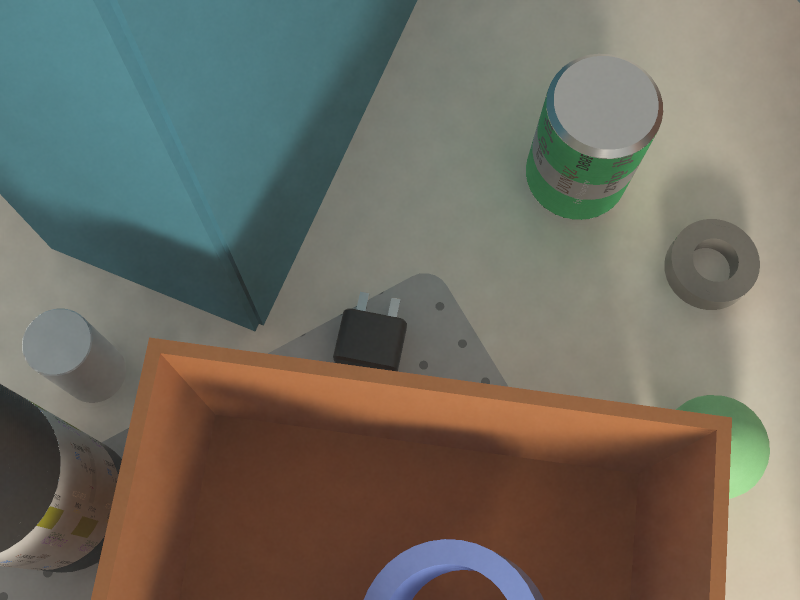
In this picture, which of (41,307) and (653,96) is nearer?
(653,96)

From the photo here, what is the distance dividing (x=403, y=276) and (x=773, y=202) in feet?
0.905

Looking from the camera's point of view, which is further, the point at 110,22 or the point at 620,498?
the point at 620,498

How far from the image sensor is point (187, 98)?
1.347ft

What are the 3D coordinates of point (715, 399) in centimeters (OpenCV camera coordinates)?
(19.9, 6.3, 62.6)

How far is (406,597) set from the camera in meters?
0.579

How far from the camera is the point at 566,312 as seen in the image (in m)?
0.697

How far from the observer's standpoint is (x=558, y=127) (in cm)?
62.0

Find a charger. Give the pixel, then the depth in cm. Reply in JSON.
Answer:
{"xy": [370, 337], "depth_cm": 66.6}

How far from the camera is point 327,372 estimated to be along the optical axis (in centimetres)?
50.7

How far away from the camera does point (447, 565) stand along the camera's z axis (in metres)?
0.556

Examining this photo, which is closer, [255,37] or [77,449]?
[255,37]

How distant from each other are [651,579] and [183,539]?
0.287 meters

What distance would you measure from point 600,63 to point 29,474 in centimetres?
41.5

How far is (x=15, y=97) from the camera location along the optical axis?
435 mm

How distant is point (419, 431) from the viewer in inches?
24.47

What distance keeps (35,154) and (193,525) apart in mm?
267

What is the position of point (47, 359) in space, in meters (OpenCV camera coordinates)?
(-0.213, 0.036, 0.600)
